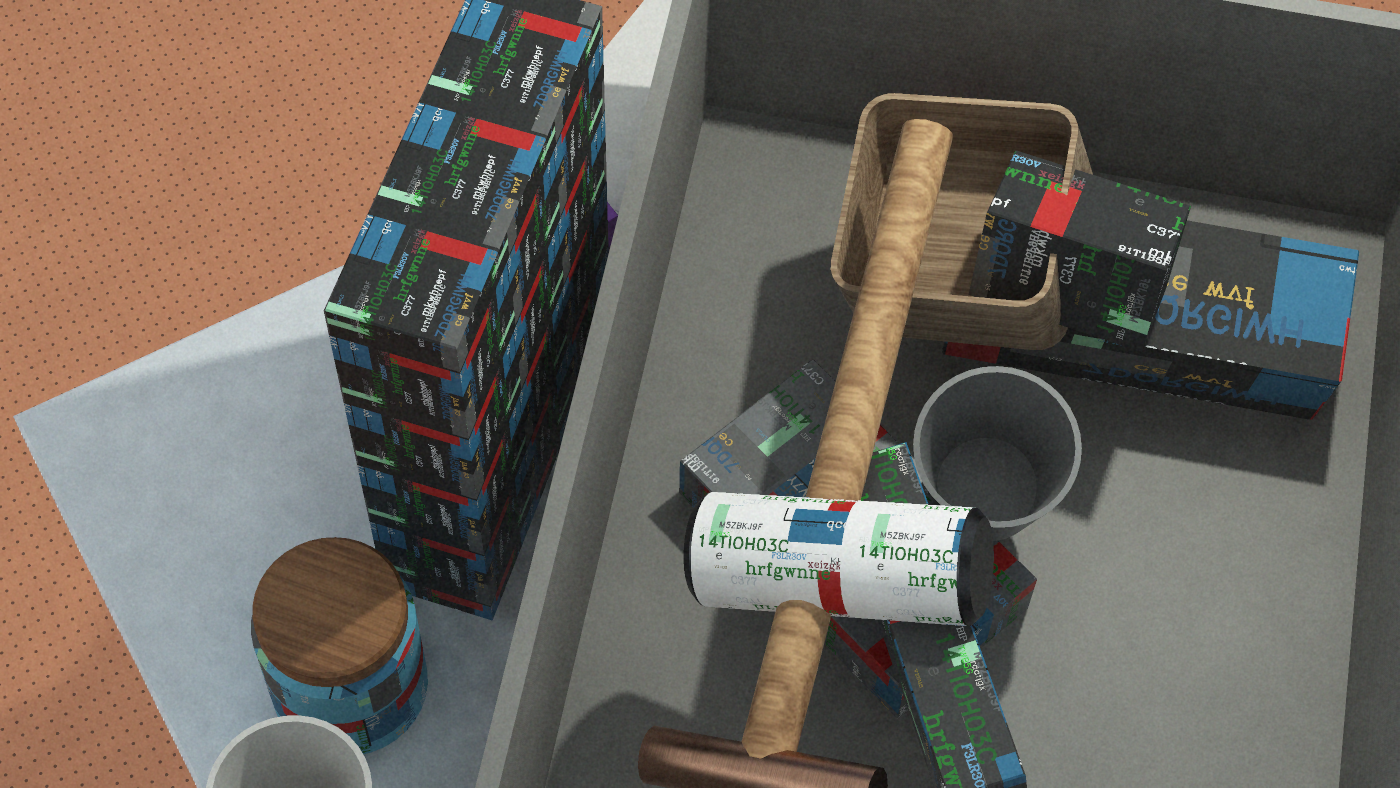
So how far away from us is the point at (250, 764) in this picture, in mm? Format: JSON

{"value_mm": 1204}

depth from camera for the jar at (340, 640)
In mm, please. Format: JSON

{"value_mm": 1200}

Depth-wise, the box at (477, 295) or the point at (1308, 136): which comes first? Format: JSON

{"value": "box at (477, 295)"}

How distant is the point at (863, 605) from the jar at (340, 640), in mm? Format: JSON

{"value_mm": 242}

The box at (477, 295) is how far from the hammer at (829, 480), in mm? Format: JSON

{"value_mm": 205}

